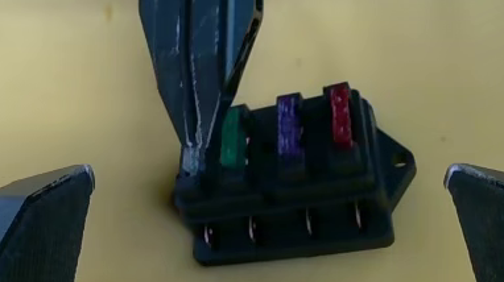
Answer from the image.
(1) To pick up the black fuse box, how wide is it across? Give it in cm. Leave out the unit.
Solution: 4.9
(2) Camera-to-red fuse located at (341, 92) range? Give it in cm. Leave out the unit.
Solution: 14.8
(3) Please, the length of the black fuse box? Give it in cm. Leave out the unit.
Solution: 7.9
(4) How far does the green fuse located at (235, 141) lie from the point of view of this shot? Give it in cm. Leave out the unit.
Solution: 15.1
